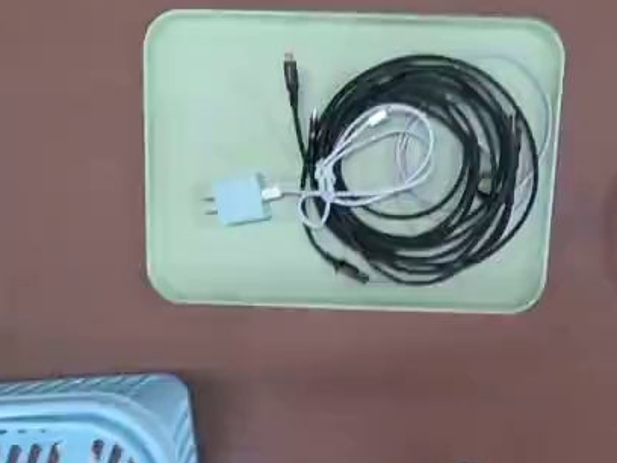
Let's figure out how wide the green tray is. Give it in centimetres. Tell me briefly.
27.0 cm
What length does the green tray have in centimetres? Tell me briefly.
Maybe 38.3 cm.
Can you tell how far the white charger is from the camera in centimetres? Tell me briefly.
It's 55.0 cm away.
